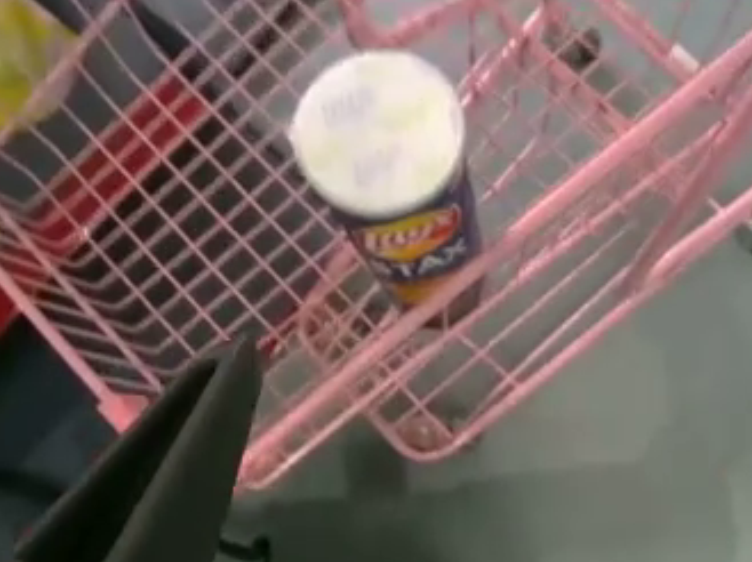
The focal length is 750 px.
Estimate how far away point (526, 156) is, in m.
1.099
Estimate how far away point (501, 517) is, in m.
1.138
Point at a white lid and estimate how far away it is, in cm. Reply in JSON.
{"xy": [376, 133], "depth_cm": 30.8}
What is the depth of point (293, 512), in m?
1.174
